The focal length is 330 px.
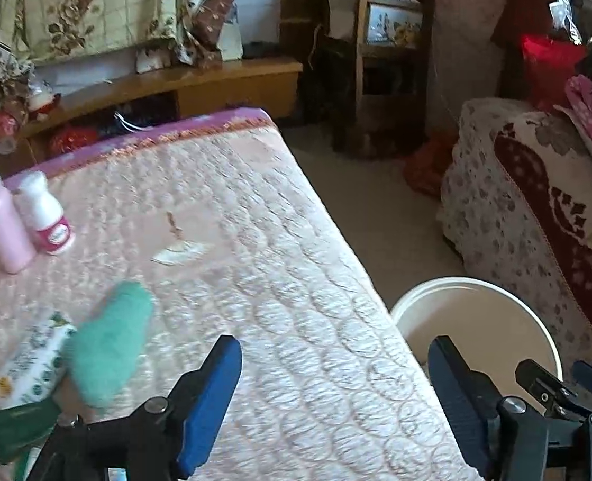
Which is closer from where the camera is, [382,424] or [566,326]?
[382,424]

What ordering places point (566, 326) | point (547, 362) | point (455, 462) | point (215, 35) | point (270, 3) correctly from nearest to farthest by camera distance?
1. point (455, 462)
2. point (547, 362)
3. point (566, 326)
4. point (215, 35)
5. point (270, 3)

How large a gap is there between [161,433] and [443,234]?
3.711ft

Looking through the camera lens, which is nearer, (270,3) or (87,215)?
(87,215)

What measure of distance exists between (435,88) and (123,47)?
1.461 metres

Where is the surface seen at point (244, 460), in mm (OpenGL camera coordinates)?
(-43, -161, -198)

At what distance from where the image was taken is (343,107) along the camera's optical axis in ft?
4.397

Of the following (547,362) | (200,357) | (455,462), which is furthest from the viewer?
(547,362)

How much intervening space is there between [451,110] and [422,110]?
0.535 ft

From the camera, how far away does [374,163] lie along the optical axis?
55.07 inches

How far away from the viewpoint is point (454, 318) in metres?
0.470

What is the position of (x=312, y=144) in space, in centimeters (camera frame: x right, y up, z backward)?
(7.4, 47.0, -153.9)

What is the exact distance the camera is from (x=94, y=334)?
225 mm

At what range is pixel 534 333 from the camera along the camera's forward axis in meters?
0.366

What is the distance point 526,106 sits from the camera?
655 millimetres

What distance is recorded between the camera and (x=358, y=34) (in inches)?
43.32

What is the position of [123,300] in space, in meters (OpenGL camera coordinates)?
(-0.160, -0.052, -0.266)

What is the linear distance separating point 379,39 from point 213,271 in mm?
1280

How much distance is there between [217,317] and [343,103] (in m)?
1.277

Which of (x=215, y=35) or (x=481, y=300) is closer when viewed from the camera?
(x=481, y=300)

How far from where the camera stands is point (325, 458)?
0.199 metres

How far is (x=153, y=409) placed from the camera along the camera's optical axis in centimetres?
7.2

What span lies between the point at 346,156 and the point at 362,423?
4.433ft
